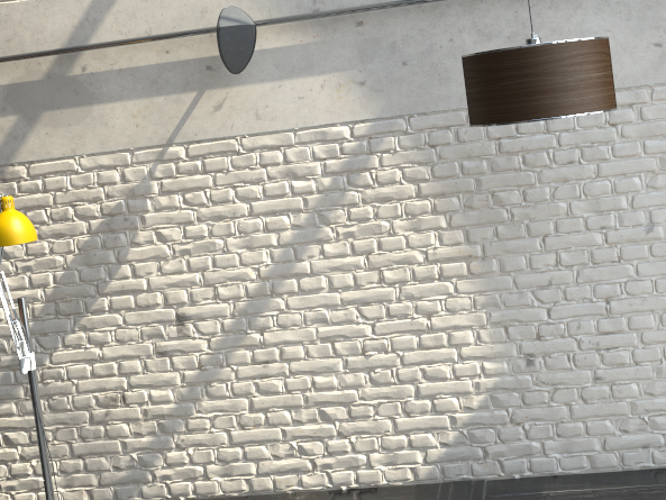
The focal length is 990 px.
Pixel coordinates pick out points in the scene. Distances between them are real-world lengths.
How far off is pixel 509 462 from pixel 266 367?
1.21 m

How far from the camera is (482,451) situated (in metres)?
4.72

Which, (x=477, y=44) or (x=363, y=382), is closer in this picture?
(x=477, y=44)

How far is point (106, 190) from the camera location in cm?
487

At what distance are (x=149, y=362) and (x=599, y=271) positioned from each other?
2.19 meters

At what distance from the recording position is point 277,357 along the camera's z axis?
15.9 ft

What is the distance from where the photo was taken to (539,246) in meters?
4.51

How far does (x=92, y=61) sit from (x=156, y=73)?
0.33m

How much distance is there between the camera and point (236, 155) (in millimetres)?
4719

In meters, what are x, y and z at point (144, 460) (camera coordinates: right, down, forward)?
(-0.92, 1.01, 5.05)

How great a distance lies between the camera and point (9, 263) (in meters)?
5.03

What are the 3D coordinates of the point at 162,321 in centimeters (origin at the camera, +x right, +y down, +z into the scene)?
(-82, 34, 492)

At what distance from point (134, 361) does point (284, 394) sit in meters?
0.76

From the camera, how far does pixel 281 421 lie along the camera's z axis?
4.88 metres

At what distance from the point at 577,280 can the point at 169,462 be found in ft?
7.09

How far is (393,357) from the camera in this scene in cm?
472

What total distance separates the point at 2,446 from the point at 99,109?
177cm

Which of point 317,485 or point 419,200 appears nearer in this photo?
point 419,200

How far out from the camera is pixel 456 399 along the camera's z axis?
4708mm

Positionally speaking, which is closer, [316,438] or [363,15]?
[363,15]

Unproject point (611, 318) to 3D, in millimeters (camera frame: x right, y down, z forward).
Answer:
(1260, 309, 4505)
